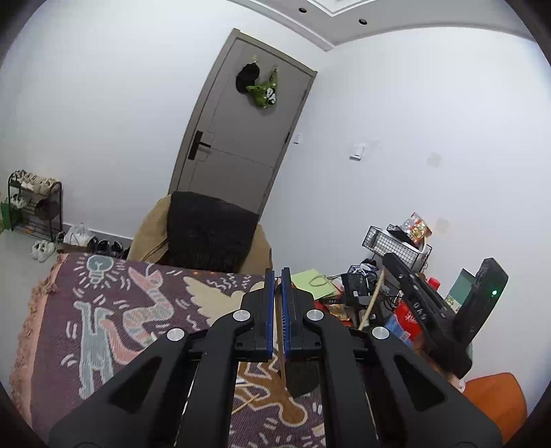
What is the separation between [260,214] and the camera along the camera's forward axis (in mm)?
2036

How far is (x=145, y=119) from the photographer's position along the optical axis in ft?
4.078

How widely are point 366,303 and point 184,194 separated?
69.4 centimetres

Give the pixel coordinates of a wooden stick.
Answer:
(280, 348)

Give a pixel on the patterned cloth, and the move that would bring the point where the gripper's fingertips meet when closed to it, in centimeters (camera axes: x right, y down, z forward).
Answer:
(114, 317), offset (-32.8, 16.2, 17.4)

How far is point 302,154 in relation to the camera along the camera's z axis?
1.632 meters

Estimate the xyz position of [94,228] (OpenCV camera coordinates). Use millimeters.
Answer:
(-1563, 63, 1341)

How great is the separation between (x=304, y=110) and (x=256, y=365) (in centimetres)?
189.1

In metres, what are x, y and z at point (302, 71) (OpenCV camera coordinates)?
(0.249, -1.373, 1.583)

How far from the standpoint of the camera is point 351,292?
596 millimetres

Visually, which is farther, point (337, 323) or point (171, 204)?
point (171, 204)

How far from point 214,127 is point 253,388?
1664 millimetres

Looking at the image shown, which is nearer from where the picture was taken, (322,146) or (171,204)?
(171,204)

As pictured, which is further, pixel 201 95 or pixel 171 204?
pixel 201 95

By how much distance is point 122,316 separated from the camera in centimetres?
32.0

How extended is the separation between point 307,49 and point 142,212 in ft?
6.830

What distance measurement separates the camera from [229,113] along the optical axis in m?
1.515

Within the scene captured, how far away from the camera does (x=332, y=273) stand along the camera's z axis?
45.75 inches

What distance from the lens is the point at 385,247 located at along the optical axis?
75.0 centimetres
